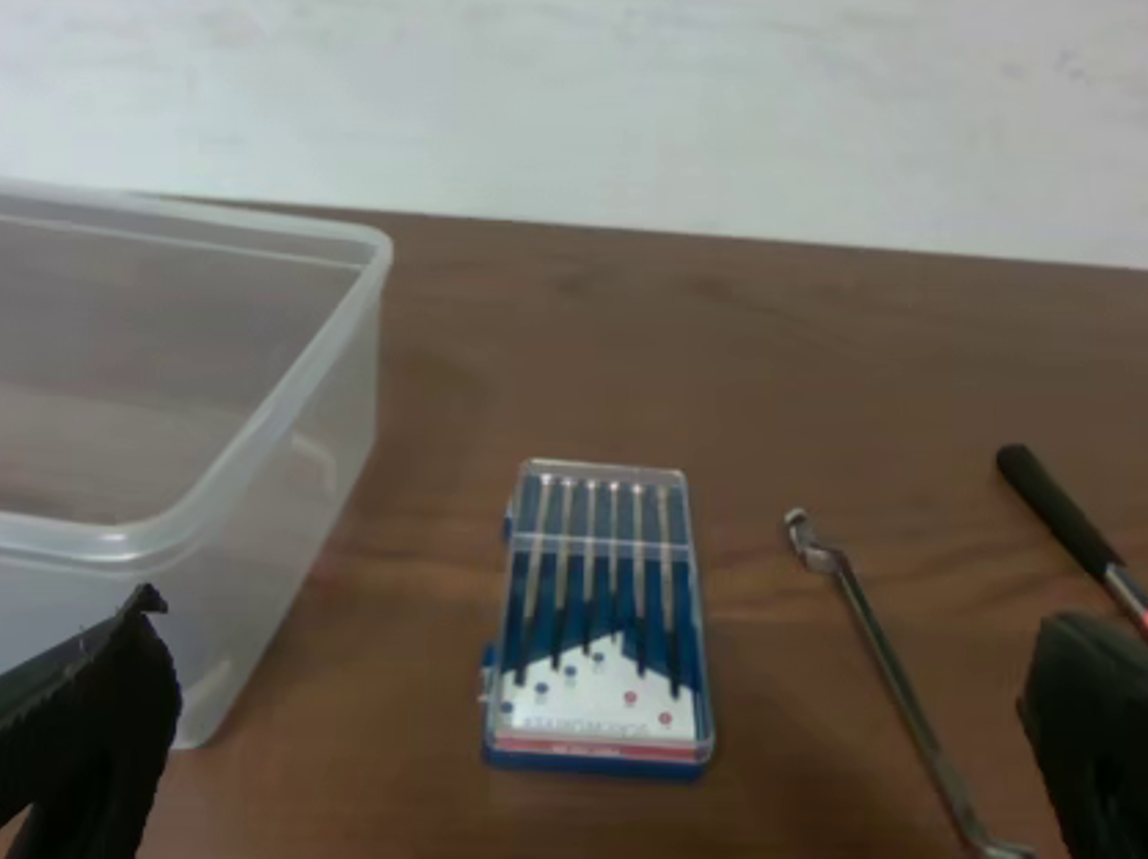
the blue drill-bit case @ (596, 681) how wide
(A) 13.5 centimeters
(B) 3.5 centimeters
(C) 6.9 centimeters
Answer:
C
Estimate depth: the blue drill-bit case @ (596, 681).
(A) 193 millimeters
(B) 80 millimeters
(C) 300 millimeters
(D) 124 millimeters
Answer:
C
